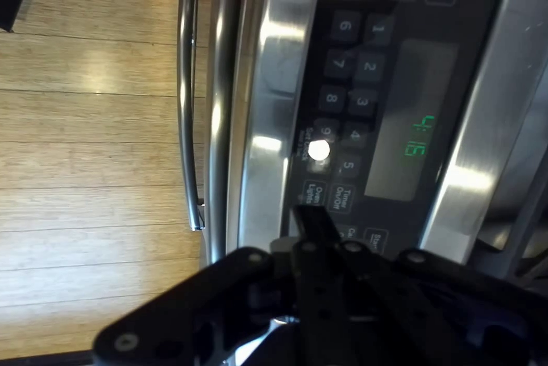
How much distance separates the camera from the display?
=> 204mm.
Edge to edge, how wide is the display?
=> 32mm.
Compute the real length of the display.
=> 91mm.
